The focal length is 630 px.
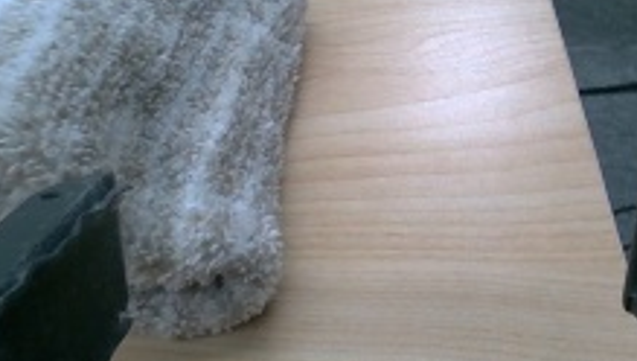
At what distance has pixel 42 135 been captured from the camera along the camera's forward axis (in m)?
0.133

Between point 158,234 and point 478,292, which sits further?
point 478,292

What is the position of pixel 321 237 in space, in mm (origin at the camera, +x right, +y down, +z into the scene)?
(1, 15, 174)

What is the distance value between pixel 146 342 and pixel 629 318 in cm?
11.5

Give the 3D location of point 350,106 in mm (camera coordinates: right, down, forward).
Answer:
(11, -25, 216)

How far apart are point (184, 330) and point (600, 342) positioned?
9.6 cm

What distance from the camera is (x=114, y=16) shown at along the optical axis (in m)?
0.164

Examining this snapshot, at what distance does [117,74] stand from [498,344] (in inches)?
4.41

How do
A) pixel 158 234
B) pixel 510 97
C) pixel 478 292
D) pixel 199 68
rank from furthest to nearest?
pixel 510 97
pixel 199 68
pixel 478 292
pixel 158 234

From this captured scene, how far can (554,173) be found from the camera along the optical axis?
18.2 centimetres

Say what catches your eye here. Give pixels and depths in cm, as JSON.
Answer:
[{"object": "slipper", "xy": [132, 97], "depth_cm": 15.9}]

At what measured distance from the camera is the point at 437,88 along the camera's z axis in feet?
0.713

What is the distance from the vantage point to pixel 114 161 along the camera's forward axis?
148mm

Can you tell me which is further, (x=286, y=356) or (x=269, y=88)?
(x=269, y=88)

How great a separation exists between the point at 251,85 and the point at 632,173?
1107 mm

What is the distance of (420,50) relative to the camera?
0.235m

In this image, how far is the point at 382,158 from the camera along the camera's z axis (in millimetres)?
194

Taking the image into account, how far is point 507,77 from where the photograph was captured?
0.713 feet
